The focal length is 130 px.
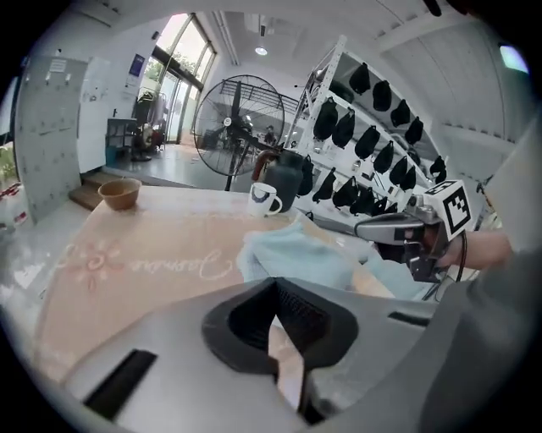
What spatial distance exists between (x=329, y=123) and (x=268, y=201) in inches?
26.63

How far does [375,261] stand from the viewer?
1.125m

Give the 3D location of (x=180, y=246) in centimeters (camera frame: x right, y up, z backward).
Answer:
(-17.4, -6.1, -21.0)

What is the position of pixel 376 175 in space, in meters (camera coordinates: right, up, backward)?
(3.475, 1.313, -3.488)

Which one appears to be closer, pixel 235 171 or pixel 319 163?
pixel 319 163

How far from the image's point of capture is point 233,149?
0.932 m

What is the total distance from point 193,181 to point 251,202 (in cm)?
166.2

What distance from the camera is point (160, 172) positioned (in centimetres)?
150.4

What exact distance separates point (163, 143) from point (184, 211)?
410.6 cm

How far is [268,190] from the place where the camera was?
36.0cm

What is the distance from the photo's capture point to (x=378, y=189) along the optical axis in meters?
0.934

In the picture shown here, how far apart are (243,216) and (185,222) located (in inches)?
6.45

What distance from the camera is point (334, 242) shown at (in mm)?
415

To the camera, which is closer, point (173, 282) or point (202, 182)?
point (173, 282)

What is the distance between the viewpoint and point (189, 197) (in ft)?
1.198

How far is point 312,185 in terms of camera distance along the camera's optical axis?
2.715ft

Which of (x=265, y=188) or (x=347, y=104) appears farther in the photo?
(x=347, y=104)
